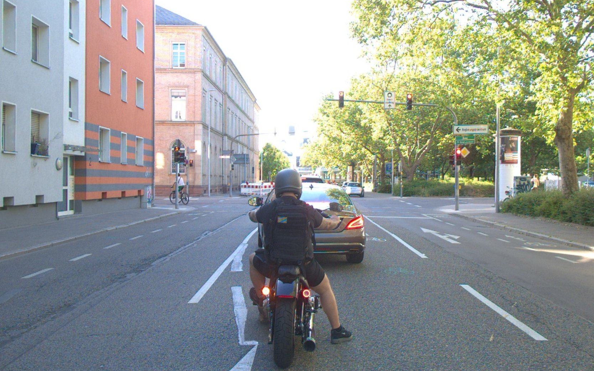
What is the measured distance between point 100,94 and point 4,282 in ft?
51.2

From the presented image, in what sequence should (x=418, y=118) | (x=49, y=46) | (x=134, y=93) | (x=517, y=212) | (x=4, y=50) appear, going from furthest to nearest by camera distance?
(x=418, y=118) → (x=134, y=93) → (x=517, y=212) → (x=49, y=46) → (x=4, y=50)

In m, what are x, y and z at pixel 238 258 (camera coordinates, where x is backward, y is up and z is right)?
(-11.37, -1.36, -1.14)

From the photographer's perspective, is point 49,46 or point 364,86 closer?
point 49,46

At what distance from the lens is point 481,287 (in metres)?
8.38

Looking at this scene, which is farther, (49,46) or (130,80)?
(130,80)

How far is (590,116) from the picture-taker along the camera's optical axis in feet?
86.4

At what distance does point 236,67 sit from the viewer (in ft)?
212

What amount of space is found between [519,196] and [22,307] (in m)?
21.3

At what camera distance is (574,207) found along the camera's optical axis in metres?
18.6

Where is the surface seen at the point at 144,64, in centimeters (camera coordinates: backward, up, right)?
(-2981, 595, -783)

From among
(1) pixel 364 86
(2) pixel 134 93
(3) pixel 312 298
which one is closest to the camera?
(3) pixel 312 298

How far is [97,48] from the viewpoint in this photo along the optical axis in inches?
909

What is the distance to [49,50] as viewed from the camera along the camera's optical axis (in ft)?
62.2

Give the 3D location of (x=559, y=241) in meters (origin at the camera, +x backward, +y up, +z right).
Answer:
(-15.39, -1.46, 7.15)

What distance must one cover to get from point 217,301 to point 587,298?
4.96 m

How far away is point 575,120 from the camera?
80.7 ft

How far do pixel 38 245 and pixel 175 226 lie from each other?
6.23m

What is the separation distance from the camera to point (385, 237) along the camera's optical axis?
50.7 feet

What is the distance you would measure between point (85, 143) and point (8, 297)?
49.6 ft

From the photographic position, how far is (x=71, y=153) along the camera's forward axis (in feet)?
68.3

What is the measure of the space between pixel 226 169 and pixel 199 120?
513 inches

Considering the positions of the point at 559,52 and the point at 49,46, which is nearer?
the point at 559,52
